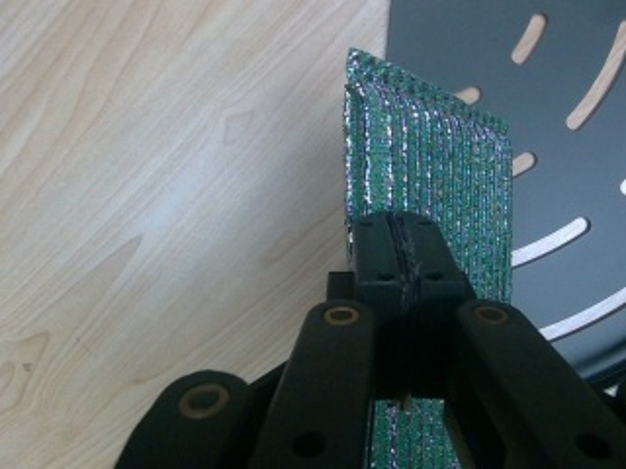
Find the depth of the point at x=548, y=350. Report lengths in centimetres. Answer: 6.1
Work out how far the sponge seen at x=421, y=167 is from the camera's viewpoint. Report lengths in centimetres. Answer: 13.3
Estimate depth: the point at x=38, y=63. Report lengths in centimetres. Answer: 22.5
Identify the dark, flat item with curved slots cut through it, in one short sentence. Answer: It looks like a dark grey metal plate or tray with curved slots, though its exact purpose is unclear.
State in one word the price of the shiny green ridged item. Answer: Unknown
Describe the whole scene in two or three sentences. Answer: A black robotic gripper is closed over a shimmering green, ridged item that looks like a scouring sponge. Beneath it is a pale surface with a wood grain, and a dark grey slotted item sits at the right.
